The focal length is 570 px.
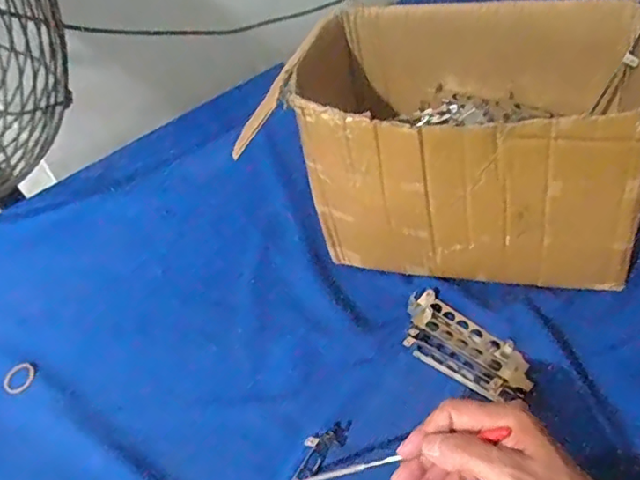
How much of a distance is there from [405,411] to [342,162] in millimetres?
215

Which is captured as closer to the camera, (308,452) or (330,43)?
(308,452)

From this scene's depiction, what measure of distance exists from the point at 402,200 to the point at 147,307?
307 mm

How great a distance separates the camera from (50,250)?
0.717m

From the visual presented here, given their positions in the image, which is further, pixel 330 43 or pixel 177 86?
pixel 177 86

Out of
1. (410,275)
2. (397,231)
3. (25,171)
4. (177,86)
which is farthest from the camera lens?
(177,86)

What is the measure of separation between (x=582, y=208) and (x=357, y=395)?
0.248 metres

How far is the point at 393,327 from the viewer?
0.525 meters

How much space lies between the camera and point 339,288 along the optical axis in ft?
1.892

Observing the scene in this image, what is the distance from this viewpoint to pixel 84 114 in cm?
105.6

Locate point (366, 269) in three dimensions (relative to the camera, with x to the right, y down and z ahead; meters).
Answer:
(0.050, 0.031, 0.585)

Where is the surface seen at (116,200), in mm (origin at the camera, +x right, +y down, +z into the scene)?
(-240, -46, 727)

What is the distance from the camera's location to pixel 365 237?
540 mm

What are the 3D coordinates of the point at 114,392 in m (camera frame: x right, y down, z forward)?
(-0.190, 0.144, 0.560)

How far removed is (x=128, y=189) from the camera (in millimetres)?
726

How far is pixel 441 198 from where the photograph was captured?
1.523ft

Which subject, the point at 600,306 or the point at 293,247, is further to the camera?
the point at 293,247

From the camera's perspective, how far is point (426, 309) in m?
0.515

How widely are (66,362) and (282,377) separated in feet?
0.727

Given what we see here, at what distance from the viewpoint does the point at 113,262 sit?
665 millimetres

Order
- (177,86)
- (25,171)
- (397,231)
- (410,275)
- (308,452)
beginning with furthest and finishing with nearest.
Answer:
(177,86) → (25,171) → (410,275) → (397,231) → (308,452)

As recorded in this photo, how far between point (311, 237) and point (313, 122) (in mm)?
177

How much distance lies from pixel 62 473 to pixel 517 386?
0.391 m
